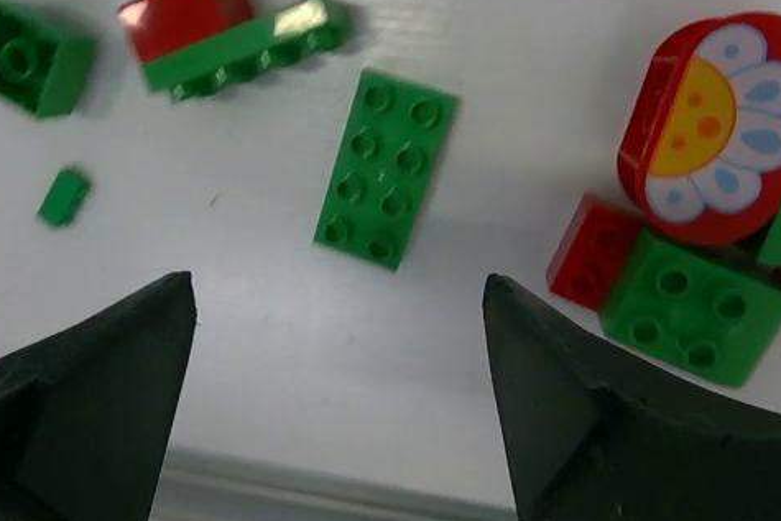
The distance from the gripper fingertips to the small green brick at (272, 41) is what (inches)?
3.3

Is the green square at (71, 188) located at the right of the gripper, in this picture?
No.

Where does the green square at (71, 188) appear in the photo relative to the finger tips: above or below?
Above.

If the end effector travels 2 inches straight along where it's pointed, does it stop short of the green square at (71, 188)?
Yes.

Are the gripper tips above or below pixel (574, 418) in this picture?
Above.

